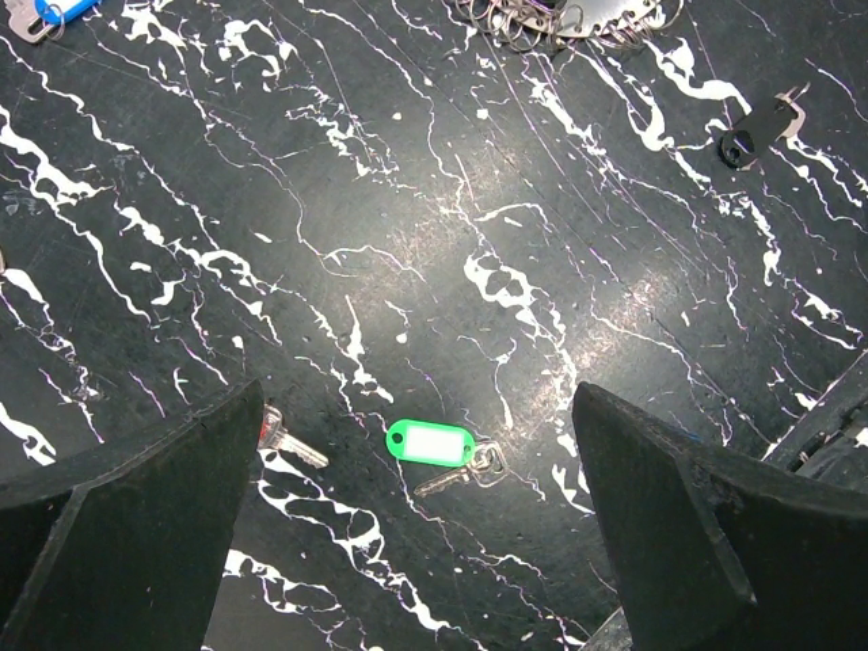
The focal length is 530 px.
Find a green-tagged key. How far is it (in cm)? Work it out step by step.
Location: (421, 441)
Edges: (386, 437), (473, 449)
Size in the image = √((473 - 386)² + (449 - 437)²) = 88 px
True size ≈ 4.9 cm
Distance from the camera = focal length · true size / size in the image = 530 · 4.9 / 88 = 29.5 cm
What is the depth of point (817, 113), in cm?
31.4
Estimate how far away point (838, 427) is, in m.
0.313
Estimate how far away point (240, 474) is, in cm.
13.4
